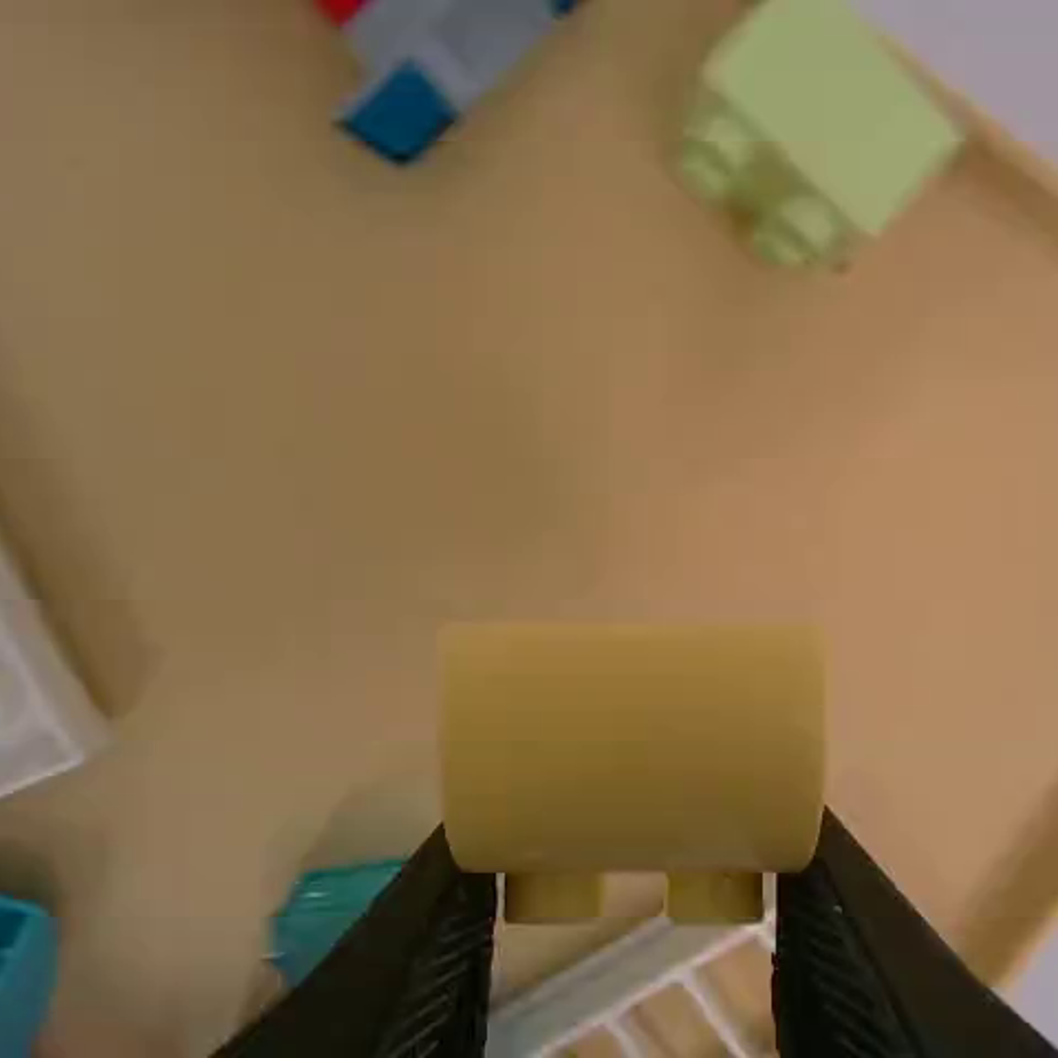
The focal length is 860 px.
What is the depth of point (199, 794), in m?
0.157
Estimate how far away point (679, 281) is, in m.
0.147
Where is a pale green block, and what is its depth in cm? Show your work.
Pixel: (825, 126)
Edges: (721, 43), (891, 219)
Span in pixels = √((891 - 721)² + (219 - 43)²) = 245 px
True span ≈ 3.3 cm
Depth = focal length × true span / span in pixels = 860 × 3.3 / 245 = 11.6 cm
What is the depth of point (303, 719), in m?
0.156
